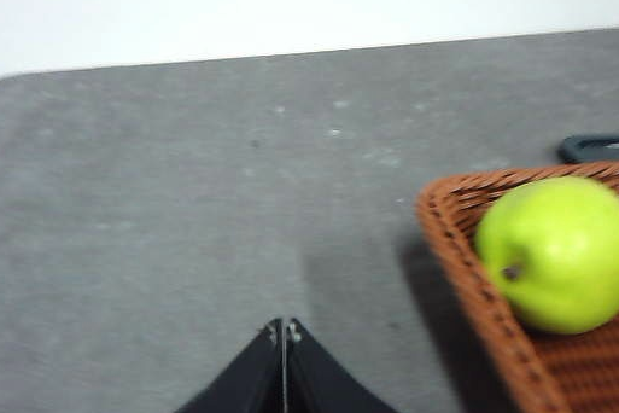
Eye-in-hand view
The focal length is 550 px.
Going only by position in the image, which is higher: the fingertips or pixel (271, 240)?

pixel (271, 240)

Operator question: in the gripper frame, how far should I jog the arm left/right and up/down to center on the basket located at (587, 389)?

right 0.135 meters, then down 0.082 meters

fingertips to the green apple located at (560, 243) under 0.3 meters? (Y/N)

Y

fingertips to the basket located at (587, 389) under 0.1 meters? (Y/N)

N

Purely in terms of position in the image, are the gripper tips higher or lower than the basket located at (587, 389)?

higher

